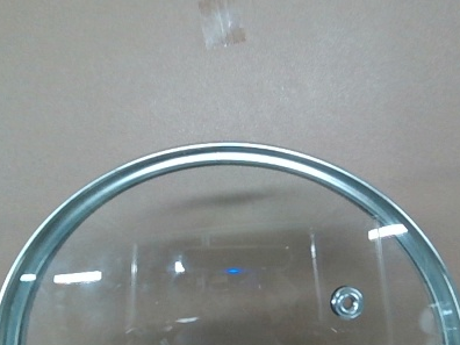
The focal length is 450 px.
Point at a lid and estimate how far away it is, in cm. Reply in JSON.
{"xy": [248, 256], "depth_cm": 26.5}
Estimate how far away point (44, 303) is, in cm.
25.8
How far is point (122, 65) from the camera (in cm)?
26.1
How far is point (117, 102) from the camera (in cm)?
26.3
